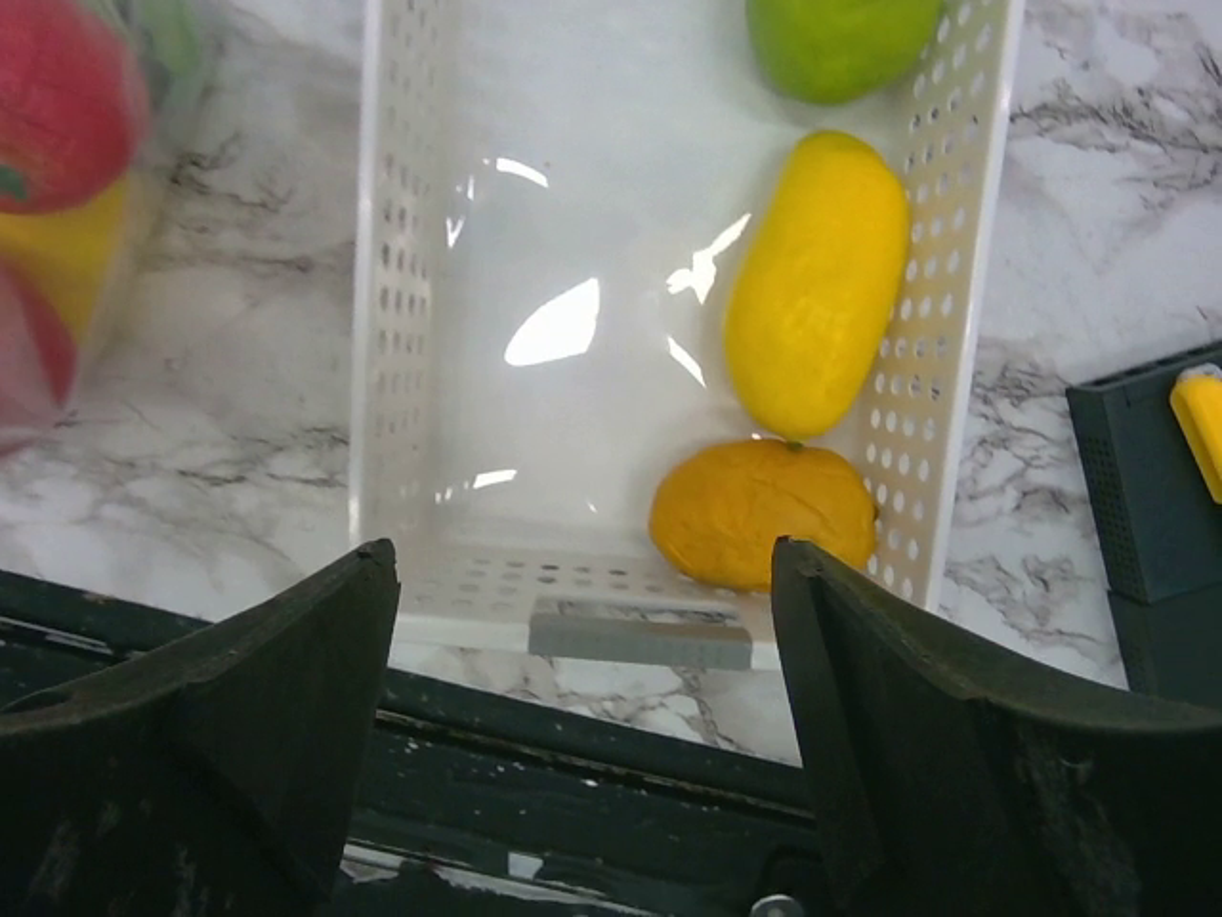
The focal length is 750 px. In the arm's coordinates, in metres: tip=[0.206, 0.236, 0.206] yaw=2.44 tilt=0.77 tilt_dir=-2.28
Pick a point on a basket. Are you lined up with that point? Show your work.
Basket: at (569, 157)
Spot straight below the gripper: (603, 464)
Offset right in the picture ≈ -0.012 m
Offset up in the picture ≈ 0.132 m
Picture right, in the arm's axes = (cos(yaw), sin(yaw)) = (cos(2.44), sin(2.44)) = (-0.764, 0.645)
Picture up, in the arm's axes = (-sin(yaw), cos(yaw)) = (-0.645, -0.764)
Move = offset right · picture right + offset up · picture up = -0.012 · (-0.764, 0.645) + 0.132 · (-0.645, -0.764) = (-0.076, -0.109) m
Target = tip + move = (0.206, 0.236) + (-0.076, -0.109) = (0.130, 0.127) m
Length of the move = √((-0.076)² + (-0.109)²) = 0.133 m
Lined up (within 0.02 m)? 0.133 ≥ 0.02, so no
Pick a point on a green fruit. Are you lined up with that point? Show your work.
Green fruit: at (829, 52)
Spot straight below the gripper: (603, 464)
Offset right in the picture ≈ 0.083 m
Offset up in the picture ≈ 0.151 m
Picture right, in the arm's axes = (cos(yaw), sin(yaw)) = (cos(2.44), sin(2.44)) = (-0.764, 0.645)
Picture up, in the arm's axes = (-sin(yaw), cos(yaw)) = (-0.645, -0.764)
Move = offset right · picture right + offset up · picture up = 0.083 · (-0.764, 0.645) + 0.151 · (-0.645, -0.764) = (-0.161, -0.062) m
Target = tip + move = (0.206, 0.236) + (-0.161, -0.062) = (0.045, 0.174) m
Length of the move = √((-0.161)² + (-0.062)²) = 0.173 m
Lined up (within 0.02 m)? 0.173 ≥ 0.02, so no
